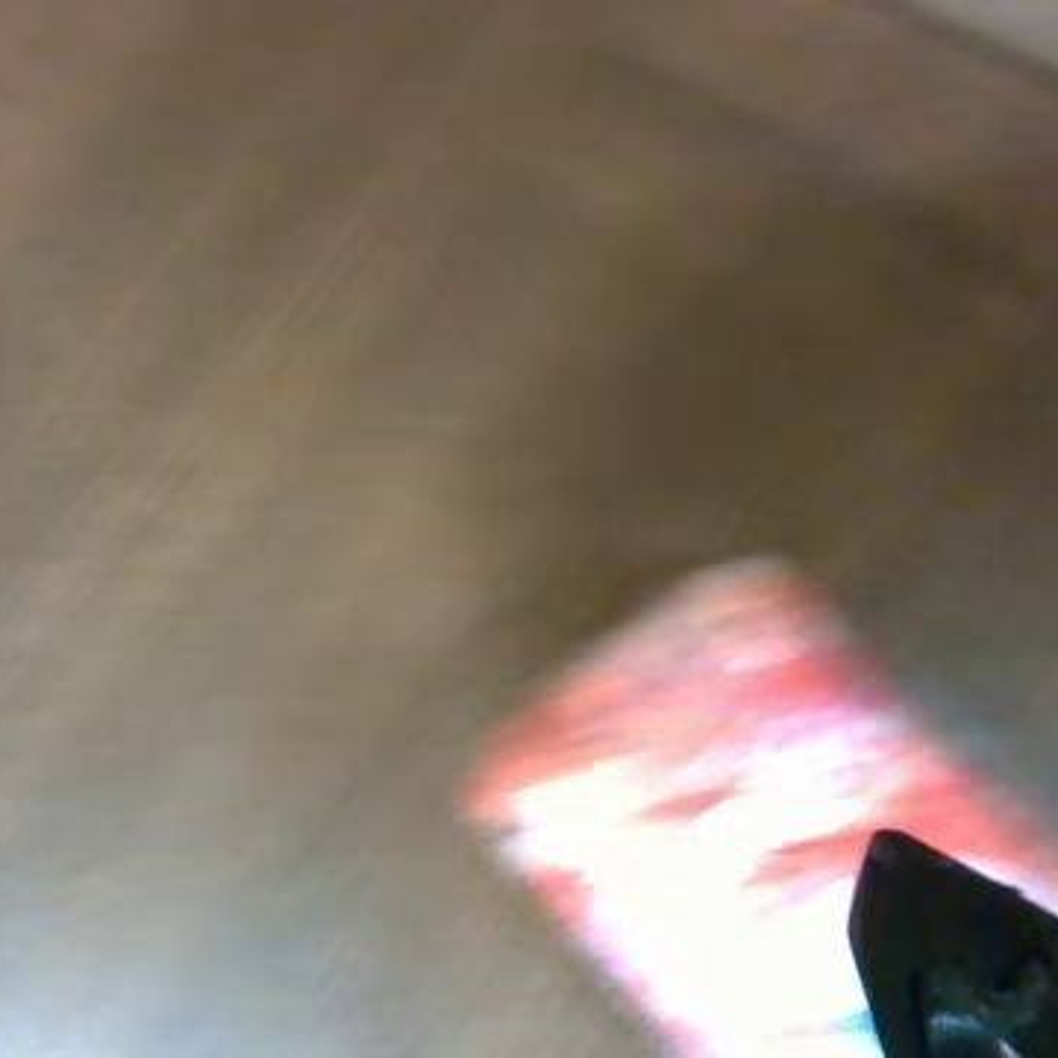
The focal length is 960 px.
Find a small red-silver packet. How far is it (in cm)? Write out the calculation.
Pixel: (689, 853)
Opposite edges: (620, 991), (921, 728)
Apparent span = sqrt((921 - 620)**2 + (991 - 728)**2) = 400 px
Real span ~ 6.8 cm
Distance from the camera = focal length * real span / apparent span = 960 * 6.8 / 400 = 16.3 cm
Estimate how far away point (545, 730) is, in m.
0.174
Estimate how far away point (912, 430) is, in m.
0.169
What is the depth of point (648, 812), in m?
0.167
